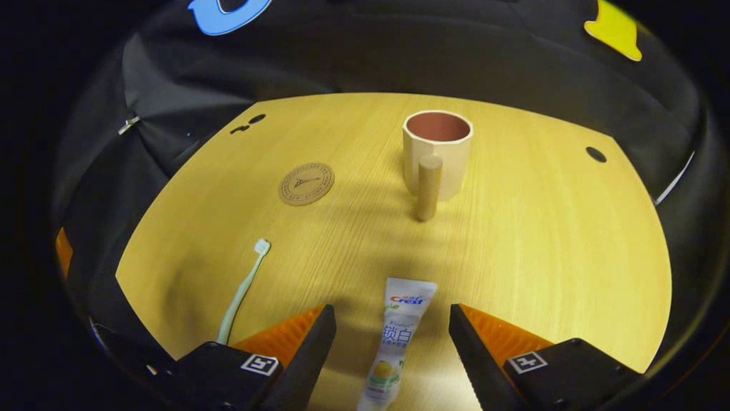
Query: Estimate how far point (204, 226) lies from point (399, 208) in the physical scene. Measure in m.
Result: 0.321 m
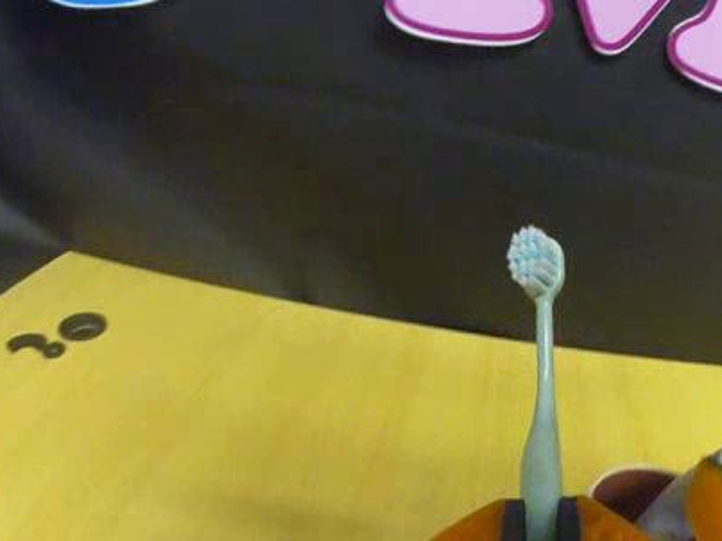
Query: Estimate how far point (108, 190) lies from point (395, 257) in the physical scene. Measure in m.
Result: 0.306 m
